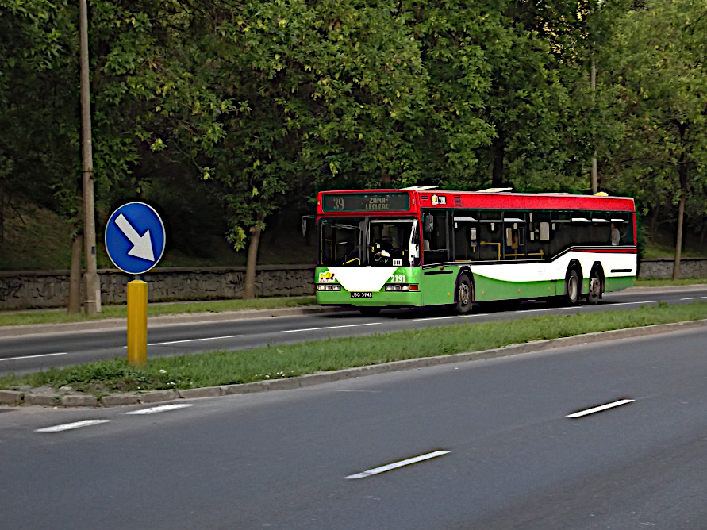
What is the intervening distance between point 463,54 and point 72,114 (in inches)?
543

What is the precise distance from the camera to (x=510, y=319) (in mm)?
26913

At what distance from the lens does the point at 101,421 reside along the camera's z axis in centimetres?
1170

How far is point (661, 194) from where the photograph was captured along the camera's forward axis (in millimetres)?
55548

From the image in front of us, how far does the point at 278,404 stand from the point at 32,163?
21935 mm

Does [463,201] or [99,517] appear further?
[463,201]

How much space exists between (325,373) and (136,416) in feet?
11.2

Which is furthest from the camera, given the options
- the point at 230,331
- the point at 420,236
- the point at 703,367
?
the point at 420,236

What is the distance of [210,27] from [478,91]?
32.8 feet

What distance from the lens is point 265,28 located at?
2991cm

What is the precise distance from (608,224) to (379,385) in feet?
77.1

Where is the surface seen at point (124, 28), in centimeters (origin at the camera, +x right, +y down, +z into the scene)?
(-518, -537, 2762)

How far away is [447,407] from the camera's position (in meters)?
12.7

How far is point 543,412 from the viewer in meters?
12.2

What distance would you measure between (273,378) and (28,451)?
4744 millimetres

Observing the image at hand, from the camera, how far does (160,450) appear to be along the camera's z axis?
1004cm

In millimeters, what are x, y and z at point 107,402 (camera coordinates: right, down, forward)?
(-2574, 1441, 12759)

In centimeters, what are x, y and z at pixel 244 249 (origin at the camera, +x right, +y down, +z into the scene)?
(-383, -55, 4278)

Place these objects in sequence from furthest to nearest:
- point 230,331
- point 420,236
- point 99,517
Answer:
point 420,236 → point 230,331 → point 99,517

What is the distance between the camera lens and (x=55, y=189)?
98.0 ft

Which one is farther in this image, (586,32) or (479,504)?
(586,32)

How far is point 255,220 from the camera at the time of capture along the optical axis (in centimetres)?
3571

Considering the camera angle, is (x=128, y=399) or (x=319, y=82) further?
(x=319, y=82)
